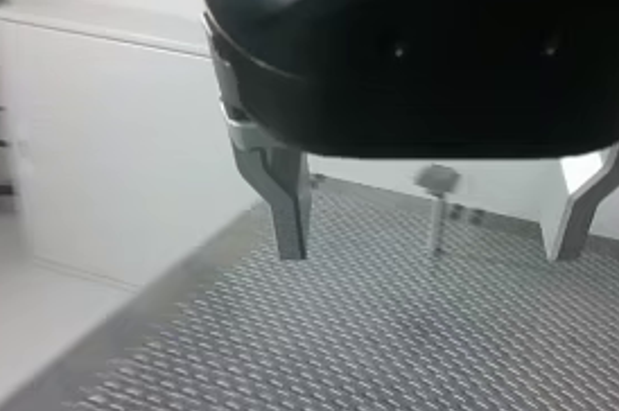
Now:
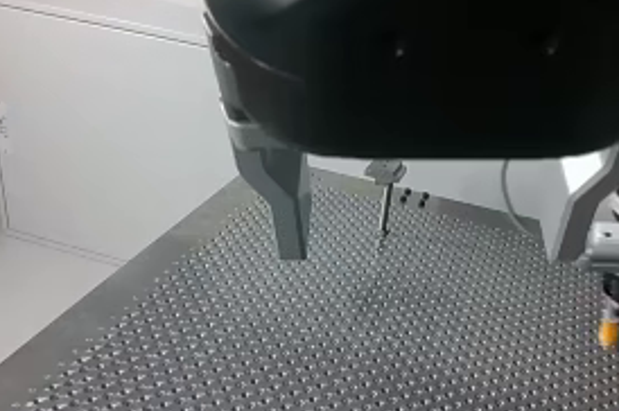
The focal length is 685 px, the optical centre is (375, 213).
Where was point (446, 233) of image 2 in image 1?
[505, 252]
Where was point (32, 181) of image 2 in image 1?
[54, 206]
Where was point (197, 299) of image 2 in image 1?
[227, 327]
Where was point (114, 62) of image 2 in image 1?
[138, 80]
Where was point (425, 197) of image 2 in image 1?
[478, 213]
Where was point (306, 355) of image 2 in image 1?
[355, 395]
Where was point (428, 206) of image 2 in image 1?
[482, 223]
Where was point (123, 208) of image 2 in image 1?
[146, 234]
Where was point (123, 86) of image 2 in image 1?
[147, 105]
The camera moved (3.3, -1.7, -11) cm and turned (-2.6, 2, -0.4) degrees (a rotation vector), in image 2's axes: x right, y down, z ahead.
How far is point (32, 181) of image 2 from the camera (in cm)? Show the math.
Same point in image 1: (54, 206)
Lens distortion: small
With the camera's turn undone = (54, 206) rotated by (2.6, -2, 0.4) degrees = (24, 172)
Parallax in y = 172 - 181 = -9 px, too small to triangulate
Estimated depth ≈ 194.7 cm
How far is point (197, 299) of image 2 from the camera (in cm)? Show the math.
Same point in image 1: (227, 327)
Lens distortion: small
With the camera's turn undone = (227, 327) rotated by (2.6, -2, 0.4) degrees = (202, 295)
Parallax in x = 202 - 197 = 5 px, too small to triangulate
Estimated depth ≈ 76.5 cm
